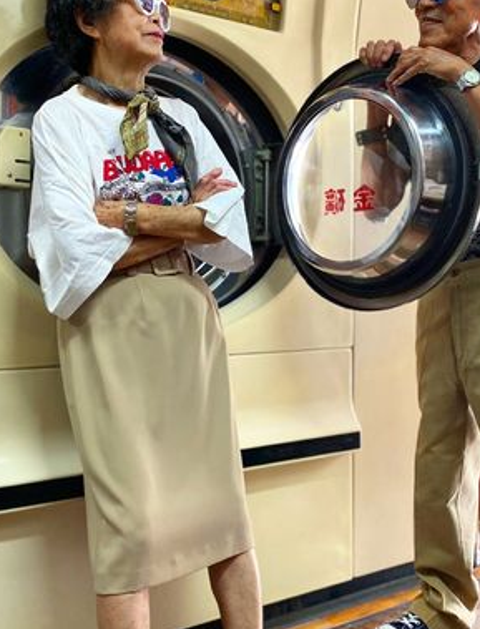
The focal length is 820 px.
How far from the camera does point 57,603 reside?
1633 millimetres

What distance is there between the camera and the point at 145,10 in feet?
4.97

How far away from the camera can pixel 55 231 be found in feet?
4.53

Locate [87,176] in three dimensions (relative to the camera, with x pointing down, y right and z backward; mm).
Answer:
(-233, -259, -1436)

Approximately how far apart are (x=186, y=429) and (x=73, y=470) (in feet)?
0.93

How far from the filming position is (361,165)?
197 centimetres

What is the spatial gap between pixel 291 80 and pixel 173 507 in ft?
3.51

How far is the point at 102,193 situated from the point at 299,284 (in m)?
0.64

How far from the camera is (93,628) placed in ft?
5.50

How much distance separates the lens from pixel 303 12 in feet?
6.52

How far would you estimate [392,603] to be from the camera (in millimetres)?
2113

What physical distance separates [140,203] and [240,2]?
0.68 m

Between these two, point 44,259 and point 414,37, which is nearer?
point 44,259

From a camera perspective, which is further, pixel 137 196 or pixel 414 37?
pixel 414 37

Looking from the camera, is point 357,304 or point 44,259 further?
point 357,304

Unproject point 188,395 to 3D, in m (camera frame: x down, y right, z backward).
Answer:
(0.15, -0.09, -1.49)

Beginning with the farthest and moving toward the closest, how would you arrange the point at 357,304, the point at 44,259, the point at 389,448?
the point at 389,448
the point at 357,304
the point at 44,259

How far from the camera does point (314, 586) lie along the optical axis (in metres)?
2.01

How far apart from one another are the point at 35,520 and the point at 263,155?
3.19 feet

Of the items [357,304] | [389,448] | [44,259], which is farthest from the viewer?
[389,448]

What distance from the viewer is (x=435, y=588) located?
1907mm

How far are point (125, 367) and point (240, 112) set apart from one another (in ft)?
2.58

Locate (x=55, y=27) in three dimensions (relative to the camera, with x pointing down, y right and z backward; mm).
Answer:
(-525, -337, -1577)
